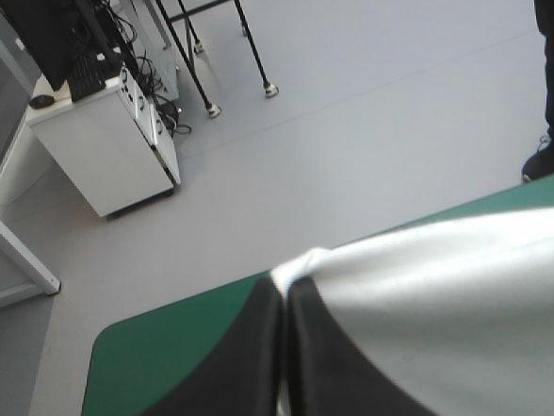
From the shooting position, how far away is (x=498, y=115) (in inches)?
78.18

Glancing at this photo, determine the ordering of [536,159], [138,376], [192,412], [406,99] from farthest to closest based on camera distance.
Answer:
[406,99], [536,159], [138,376], [192,412]

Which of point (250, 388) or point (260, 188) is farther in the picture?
point (260, 188)

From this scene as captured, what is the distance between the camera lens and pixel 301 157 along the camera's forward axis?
221.2 centimetres

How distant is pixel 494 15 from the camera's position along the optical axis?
8.403 feet

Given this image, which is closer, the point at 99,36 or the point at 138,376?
the point at 138,376

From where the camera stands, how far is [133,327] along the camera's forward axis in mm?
701

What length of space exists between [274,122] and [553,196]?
1.955 metres

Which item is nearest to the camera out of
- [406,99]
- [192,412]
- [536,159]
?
[192,412]

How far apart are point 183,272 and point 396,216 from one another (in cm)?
87.6

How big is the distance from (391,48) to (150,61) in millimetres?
1418

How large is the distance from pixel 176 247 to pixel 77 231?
62.8 centimetres

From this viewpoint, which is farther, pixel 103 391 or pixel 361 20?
pixel 361 20

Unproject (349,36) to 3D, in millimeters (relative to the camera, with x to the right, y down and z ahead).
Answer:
(458, -1092, 2920)

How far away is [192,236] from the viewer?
205.1cm

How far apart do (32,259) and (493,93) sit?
2120mm

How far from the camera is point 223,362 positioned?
7.9cm

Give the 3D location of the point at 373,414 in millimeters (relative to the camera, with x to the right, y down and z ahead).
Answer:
(13, 28, 64)

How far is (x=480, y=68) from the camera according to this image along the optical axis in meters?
2.265

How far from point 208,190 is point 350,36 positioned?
1.441m

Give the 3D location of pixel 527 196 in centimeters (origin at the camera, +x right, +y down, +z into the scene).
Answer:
(34.8, -1.6, 65.1)

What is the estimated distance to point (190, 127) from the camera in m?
2.733

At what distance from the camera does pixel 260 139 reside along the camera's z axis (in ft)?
7.953
